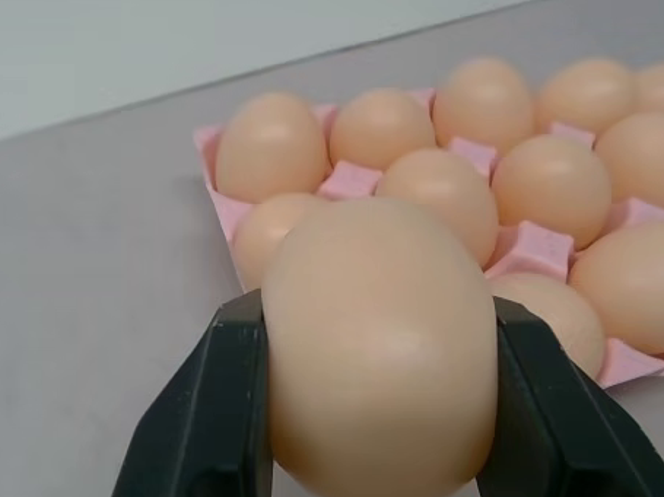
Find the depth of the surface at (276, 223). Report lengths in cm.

16.1 cm

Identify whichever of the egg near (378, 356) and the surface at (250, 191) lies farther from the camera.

the surface at (250, 191)

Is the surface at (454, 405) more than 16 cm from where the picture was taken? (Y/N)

N

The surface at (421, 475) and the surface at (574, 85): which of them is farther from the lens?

the surface at (574, 85)

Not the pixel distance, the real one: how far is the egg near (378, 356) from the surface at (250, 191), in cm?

12.3 cm

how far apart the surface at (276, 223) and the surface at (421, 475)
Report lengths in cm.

9.8 cm

